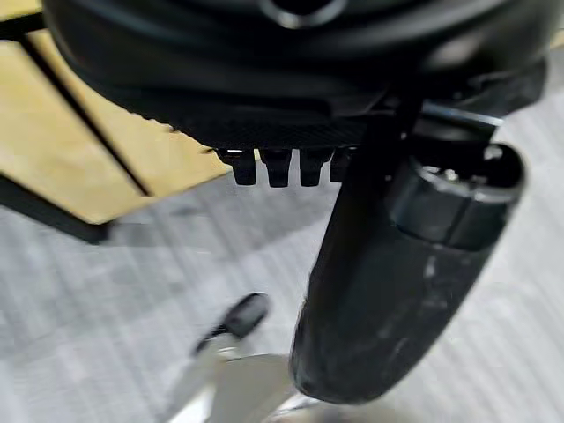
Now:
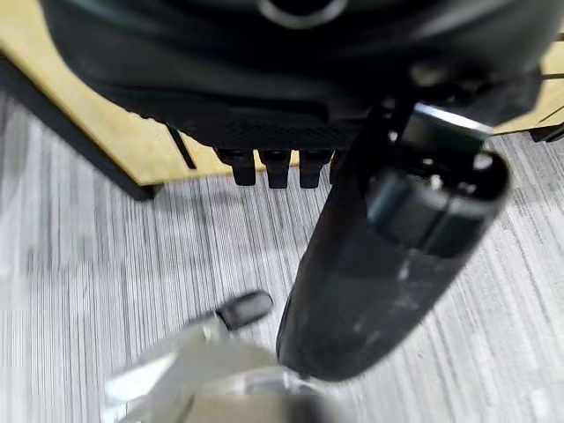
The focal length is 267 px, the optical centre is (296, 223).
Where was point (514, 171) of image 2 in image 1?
hidden
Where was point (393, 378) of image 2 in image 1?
hidden
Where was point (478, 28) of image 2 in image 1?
on the gripper
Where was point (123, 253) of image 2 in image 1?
[101, 303]
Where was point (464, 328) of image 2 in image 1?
hidden
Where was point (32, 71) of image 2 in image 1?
out of view
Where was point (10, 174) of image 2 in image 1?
out of view
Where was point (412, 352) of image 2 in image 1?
hidden
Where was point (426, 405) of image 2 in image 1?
hidden
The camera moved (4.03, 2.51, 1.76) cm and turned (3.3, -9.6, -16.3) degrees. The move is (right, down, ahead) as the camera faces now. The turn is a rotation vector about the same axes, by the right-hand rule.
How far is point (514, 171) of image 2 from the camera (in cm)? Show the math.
Match in image 1: hidden, so can't triangulate
Estimated depth ≈ 80.8 cm
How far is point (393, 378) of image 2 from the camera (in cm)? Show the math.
Match in image 1: hidden, so can't triangulate
Estimated depth ≈ 62.2 cm
